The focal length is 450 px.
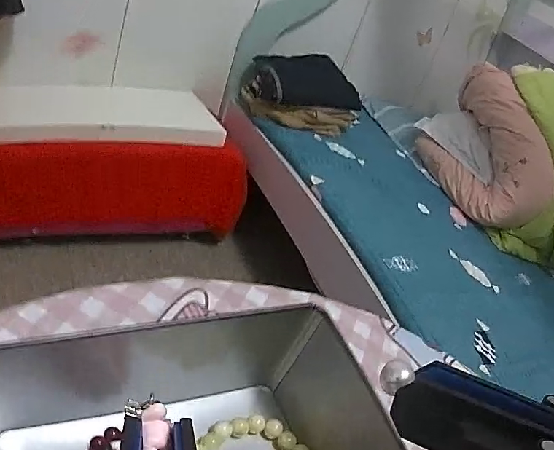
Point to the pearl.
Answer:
(395, 374)

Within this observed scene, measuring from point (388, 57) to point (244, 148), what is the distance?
2.472ft

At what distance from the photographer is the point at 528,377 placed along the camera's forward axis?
0.854 meters

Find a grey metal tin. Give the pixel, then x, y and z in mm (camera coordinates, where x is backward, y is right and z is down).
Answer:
[342, 405], at (-182, 31, 75)

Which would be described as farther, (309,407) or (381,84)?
(381,84)

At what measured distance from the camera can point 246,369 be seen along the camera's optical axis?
20.8cm

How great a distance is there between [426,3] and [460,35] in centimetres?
25.1

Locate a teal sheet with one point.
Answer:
(450, 238)

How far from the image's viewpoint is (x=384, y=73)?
5.636 feet

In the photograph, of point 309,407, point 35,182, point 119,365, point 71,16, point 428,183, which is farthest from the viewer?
point 428,183

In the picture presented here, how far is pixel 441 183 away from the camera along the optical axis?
145.3 cm

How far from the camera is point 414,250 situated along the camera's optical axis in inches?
40.94

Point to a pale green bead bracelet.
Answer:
(261, 431)

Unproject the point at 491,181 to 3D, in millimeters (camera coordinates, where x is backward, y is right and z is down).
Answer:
(-1330, 693, -166)

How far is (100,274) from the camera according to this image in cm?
118.0

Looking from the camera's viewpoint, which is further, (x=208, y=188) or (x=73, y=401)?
(x=208, y=188)

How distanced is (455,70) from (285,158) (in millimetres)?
1141

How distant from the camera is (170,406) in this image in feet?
0.654

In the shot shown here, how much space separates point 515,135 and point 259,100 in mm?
812

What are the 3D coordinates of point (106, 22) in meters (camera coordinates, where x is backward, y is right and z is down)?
(-1.194, -0.461, -0.633)

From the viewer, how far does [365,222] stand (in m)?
1.051
